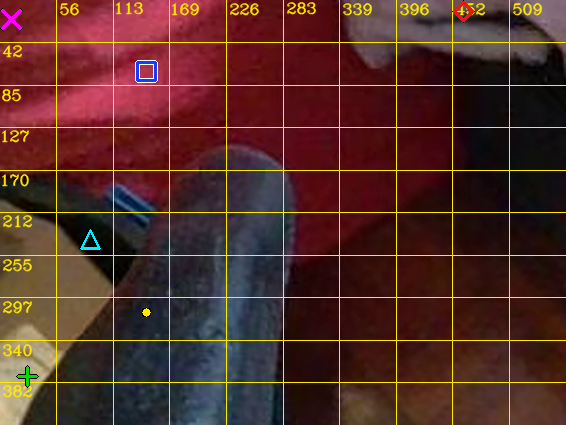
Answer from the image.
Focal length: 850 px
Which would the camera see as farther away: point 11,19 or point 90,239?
point 90,239

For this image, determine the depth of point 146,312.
around 2.7 in

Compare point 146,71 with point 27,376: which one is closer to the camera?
point 146,71

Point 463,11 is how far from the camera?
around 15.4 in

